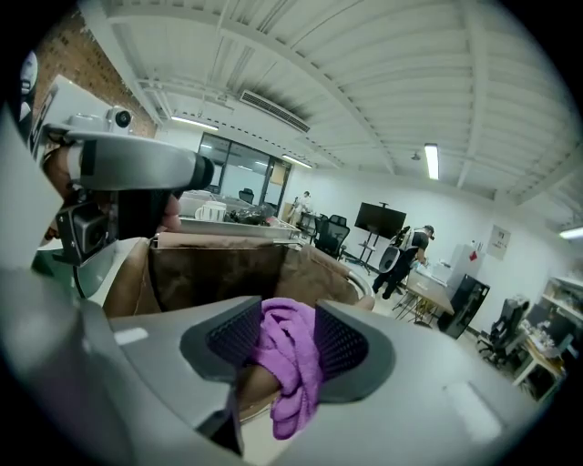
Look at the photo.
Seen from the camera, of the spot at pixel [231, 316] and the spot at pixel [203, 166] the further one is the spot at pixel [203, 166].
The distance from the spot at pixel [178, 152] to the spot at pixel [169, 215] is 89 mm.
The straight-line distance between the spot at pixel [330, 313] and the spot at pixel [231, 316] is 56 mm.
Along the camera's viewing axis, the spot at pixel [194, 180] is 94 mm out.
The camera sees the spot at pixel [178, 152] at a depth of 76 mm.
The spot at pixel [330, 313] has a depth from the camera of 74 mm.
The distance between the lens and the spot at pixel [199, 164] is 93 mm.
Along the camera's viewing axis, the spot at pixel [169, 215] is 129 mm out.
